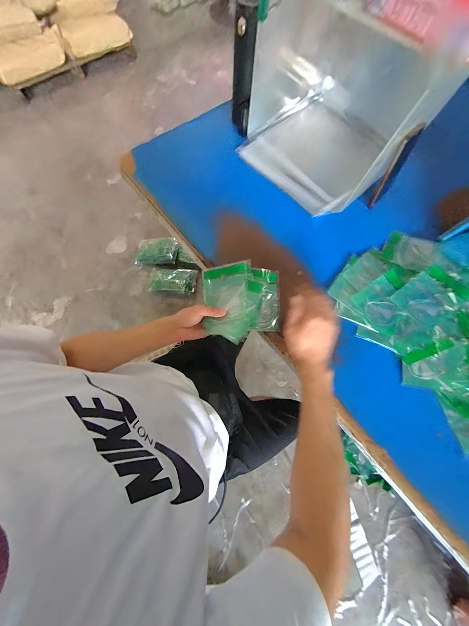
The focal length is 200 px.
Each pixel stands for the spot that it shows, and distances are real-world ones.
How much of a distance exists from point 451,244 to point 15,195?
237.5 cm

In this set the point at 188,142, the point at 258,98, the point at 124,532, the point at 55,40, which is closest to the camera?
the point at 124,532

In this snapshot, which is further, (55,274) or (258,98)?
(55,274)

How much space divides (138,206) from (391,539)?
2324 millimetres

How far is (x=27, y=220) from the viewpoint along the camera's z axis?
1.450m

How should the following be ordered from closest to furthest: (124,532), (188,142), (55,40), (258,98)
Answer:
(124,532) < (258,98) < (188,142) < (55,40)

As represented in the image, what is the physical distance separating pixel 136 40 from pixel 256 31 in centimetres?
216.1

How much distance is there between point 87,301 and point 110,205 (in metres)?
0.716

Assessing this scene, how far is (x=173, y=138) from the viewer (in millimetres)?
600

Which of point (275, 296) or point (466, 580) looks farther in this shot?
point (466, 580)

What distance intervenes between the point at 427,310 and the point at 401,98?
0.568m

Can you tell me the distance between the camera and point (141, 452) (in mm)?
265

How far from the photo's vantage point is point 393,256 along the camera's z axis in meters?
0.506

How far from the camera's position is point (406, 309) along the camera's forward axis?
457 mm

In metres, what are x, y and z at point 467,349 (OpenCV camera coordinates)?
(0.474, 0.074, 0.413)

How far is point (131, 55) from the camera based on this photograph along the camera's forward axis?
64.75 inches

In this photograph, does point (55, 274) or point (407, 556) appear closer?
point (407, 556)

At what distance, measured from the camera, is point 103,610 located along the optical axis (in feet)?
0.463

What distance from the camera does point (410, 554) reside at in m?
0.974

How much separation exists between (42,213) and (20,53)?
117.8 cm

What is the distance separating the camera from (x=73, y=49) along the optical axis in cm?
153.1

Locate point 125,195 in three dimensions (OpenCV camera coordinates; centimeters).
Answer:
(-75.9, -81.8, 142.1)

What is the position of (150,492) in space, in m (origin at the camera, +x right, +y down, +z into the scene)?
(-0.095, 0.202, 0.230)
